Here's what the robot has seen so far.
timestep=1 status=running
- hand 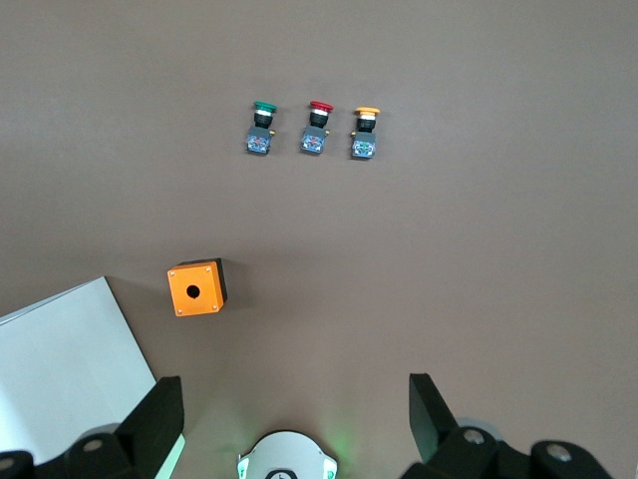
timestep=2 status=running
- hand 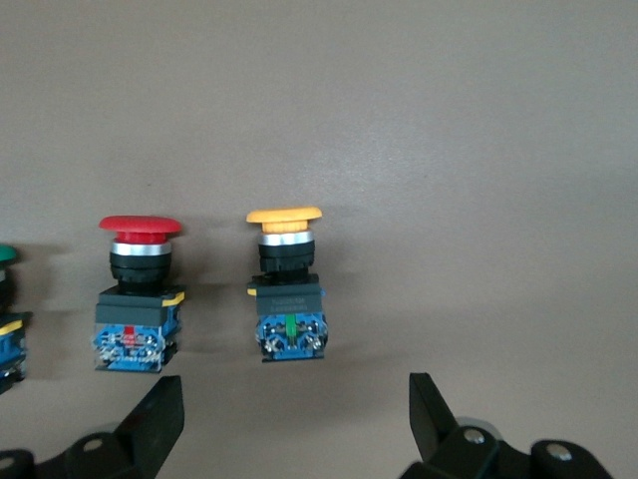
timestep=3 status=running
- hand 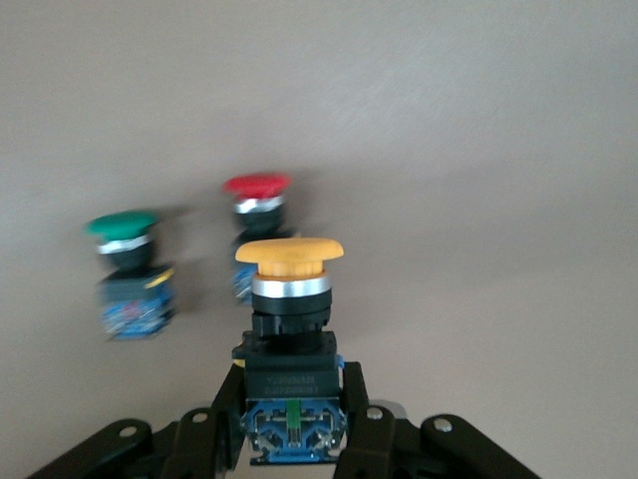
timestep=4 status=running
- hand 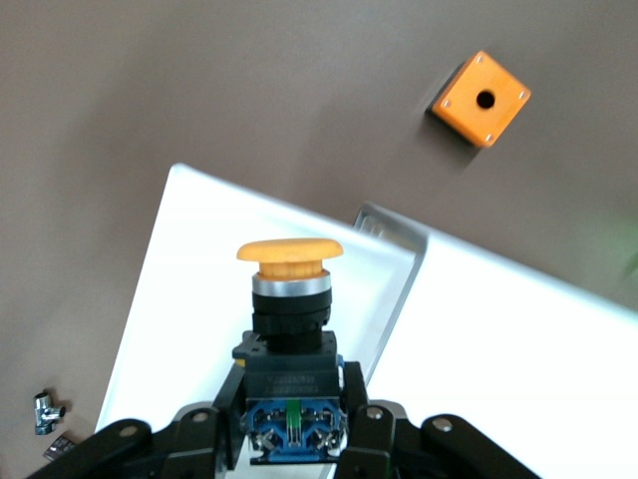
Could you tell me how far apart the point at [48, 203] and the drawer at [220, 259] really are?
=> 0.354m
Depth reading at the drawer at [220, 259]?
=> 0.307m
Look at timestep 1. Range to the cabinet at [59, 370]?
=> 0.506m
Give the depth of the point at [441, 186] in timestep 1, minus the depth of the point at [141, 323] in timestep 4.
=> 0.335m
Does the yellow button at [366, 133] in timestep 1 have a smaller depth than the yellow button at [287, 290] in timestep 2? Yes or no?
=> no
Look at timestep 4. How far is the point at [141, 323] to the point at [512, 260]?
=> 0.467m
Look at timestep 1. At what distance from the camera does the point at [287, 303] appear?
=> 0.689m
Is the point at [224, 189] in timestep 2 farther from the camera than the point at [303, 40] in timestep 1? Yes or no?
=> no
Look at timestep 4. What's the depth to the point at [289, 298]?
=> 0.138m
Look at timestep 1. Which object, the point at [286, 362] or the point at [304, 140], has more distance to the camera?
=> the point at [286, 362]
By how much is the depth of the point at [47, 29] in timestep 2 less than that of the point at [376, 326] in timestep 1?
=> 0.490m
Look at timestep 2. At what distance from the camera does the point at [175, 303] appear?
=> 0.201m
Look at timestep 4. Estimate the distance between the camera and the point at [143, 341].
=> 0.320m
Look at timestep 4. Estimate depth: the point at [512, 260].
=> 0.531m
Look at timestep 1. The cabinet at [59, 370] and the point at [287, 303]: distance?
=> 0.345m
